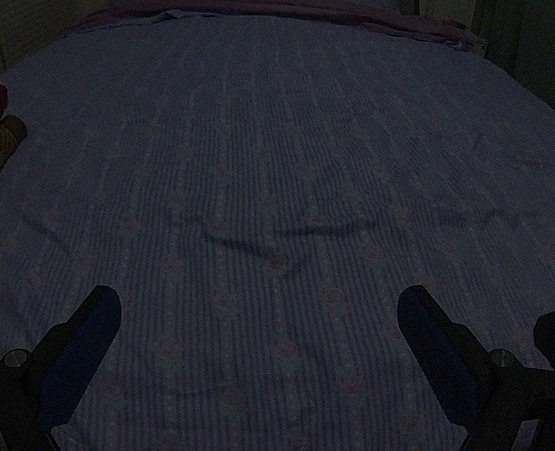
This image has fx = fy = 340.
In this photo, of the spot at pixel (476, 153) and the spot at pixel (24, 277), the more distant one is the spot at pixel (476, 153).
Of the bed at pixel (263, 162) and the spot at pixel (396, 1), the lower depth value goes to the bed at pixel (263, 162).
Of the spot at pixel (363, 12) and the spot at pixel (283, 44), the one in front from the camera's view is the spot at pixel (283, 44).
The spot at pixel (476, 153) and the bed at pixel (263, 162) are 352 mm apart.
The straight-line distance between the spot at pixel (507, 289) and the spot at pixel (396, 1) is 1817 mm.
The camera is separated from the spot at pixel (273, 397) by 247 mm.
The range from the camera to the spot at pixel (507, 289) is 313 mm.
